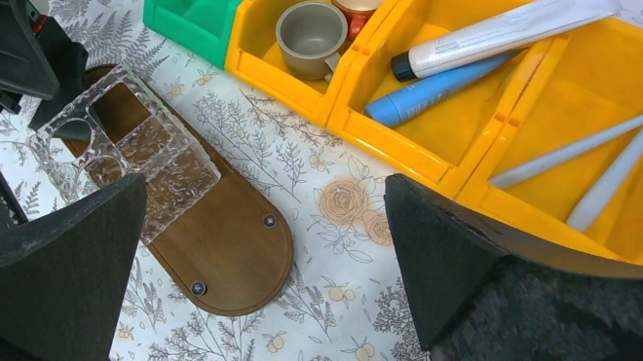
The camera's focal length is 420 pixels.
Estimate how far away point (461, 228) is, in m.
0.093
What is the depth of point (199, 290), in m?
0.333
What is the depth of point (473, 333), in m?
0.086
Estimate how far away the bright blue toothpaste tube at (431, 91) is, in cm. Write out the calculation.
True size ≈ 13.3 cm
Endpoints: (373, 118), (516, 53)
Apparent size = √((516 - 373)² + (118 - 53)²) = 157 px
Distance from the camera = focal length × true size / apparent size = 420 × 13.3 / 157 = 35.6 cm
